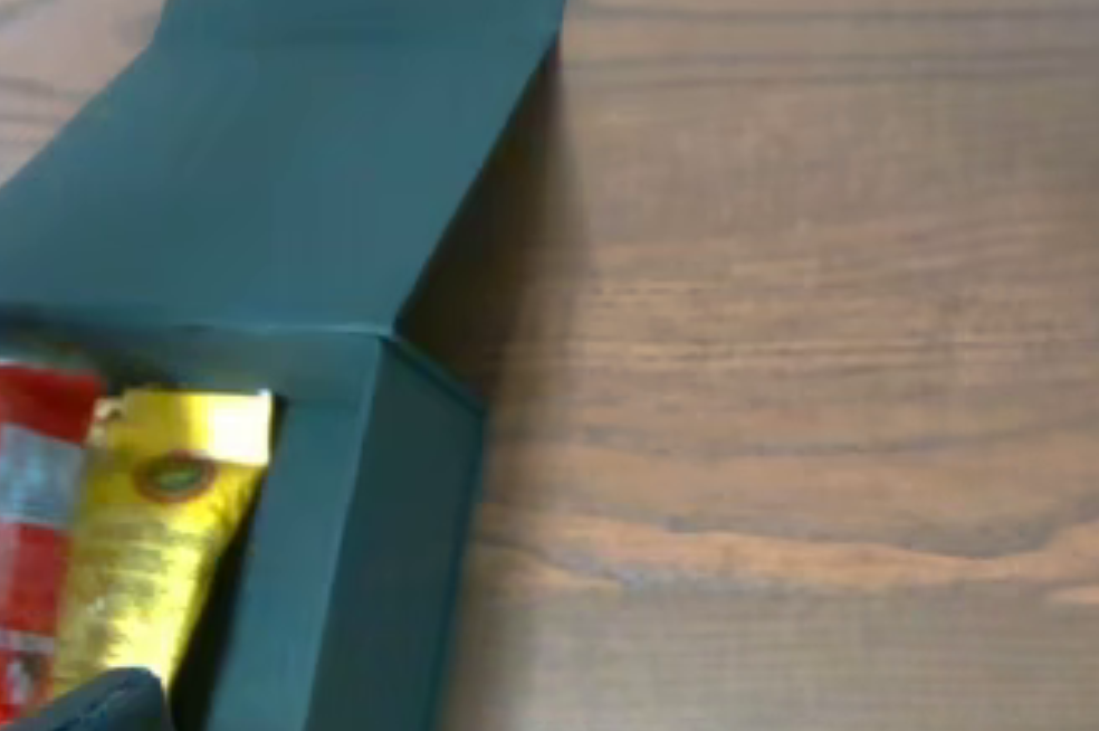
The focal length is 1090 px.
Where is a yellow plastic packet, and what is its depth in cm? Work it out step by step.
Pixel: (179, 454)
Edges: (76, 527), (214, 556)
Apparent span = sqrt((214 - 76)**2 + (556 - 527)**2) = 141 px
True span ~ 5.0 cm
Distance from the camera = focal length * true span / apparent span = 1090 * 5.0 / 141 = 38.7 cm
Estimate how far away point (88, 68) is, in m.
0.508
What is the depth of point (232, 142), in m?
0.416
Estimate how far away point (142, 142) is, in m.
0.424
